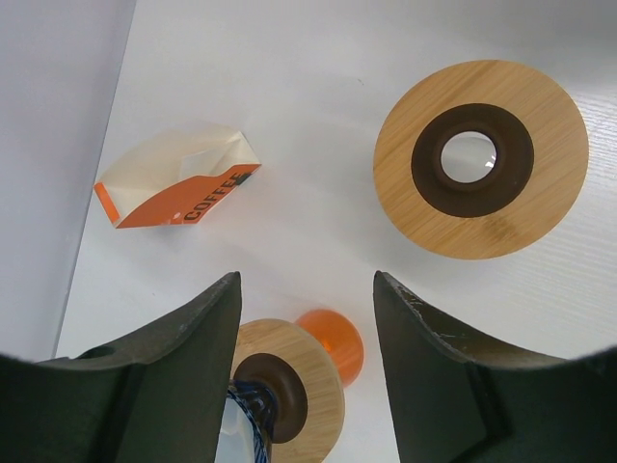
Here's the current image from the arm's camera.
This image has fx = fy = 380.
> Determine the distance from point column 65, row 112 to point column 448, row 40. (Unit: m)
approx 0.510 meters
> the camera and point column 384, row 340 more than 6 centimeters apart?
Yep.
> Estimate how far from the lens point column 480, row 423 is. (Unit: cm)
Roughly 6.0 centimeters.
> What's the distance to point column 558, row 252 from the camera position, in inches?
Looks like 12.9 inches.
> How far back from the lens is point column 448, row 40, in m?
The camera is 0.366 meters from point column 448, row 40.
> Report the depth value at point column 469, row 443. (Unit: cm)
About 6.6 centimeters from the camera.
